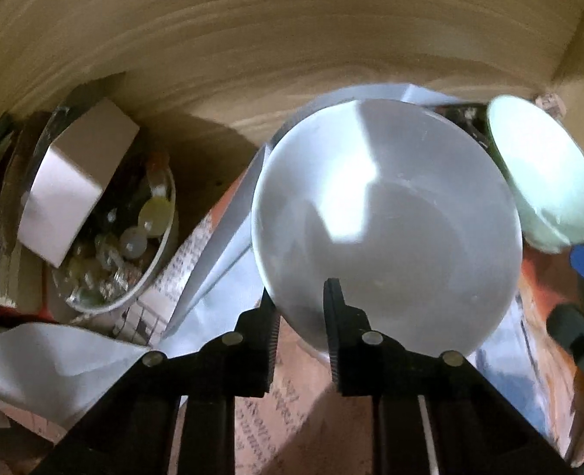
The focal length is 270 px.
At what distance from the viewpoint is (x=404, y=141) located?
142mm

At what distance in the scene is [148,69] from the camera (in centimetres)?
10.7

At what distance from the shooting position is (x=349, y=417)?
11.7 centimetres

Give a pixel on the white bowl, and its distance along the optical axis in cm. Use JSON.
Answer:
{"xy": [390, 235], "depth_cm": 15.1}

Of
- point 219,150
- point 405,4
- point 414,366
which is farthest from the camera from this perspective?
point 219,150

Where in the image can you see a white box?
[74,183]

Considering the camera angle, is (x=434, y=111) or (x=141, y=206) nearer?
(x=141, y=206)

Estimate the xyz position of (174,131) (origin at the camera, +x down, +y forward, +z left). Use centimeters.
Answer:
(-6.7, 15.1, 7.7)

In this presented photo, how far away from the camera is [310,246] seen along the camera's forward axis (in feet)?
0.47

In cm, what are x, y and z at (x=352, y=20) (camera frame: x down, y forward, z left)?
(-12.2, 11.1, -3.3)

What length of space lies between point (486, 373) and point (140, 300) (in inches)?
8.24

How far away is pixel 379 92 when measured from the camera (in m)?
0.16

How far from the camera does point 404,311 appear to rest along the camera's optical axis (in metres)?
0.14

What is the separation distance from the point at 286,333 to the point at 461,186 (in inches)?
5.24

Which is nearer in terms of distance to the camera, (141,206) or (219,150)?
(141,206)

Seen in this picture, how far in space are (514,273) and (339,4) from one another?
17.1cm

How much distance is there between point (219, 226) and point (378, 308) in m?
0.10

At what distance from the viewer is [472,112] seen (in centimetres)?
20.0

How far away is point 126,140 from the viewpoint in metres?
0.12
